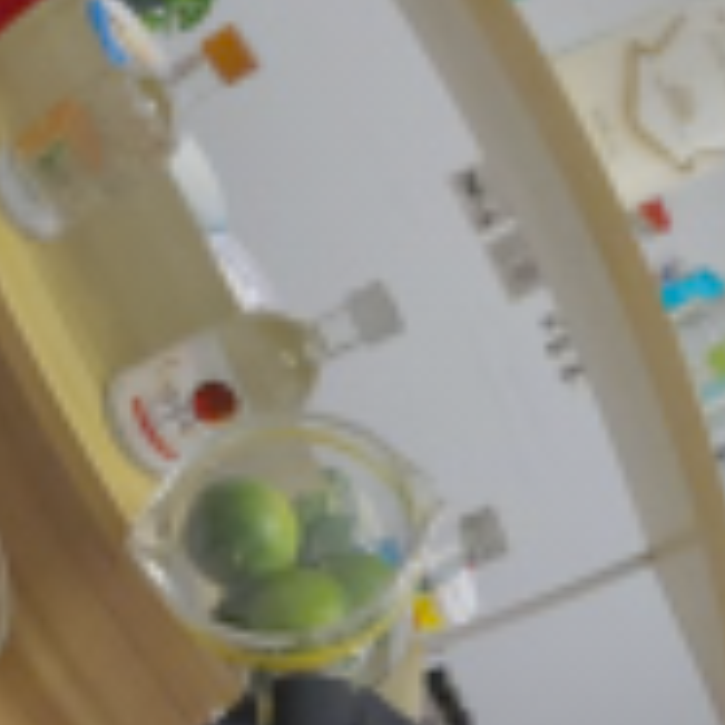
How far is point (128, 89) from me, looking through this camera? No need to be exact. Write numbers in words. Nineteen centimetres
I'd like the distance from the camera to point (19, 549). No need to be exact. Write numbers in words. Thirty-four centimetres
Estimate the distance that separates point (339, 276) and point (393, 81). No need to be exact. Write numbers in words. Sixty-one centimetres
Please determine how far apart point (346, 183) and point (237, 206) are. No need to be exact. Write numbers in words. Thirty-four centimetres
Distance from camera to point (237, 206): does it exceed 100 centimetres? (Y/N) Y
depth of point (339, 276)
No need to be exact. Write numbers in words. Two hundred three centimetres
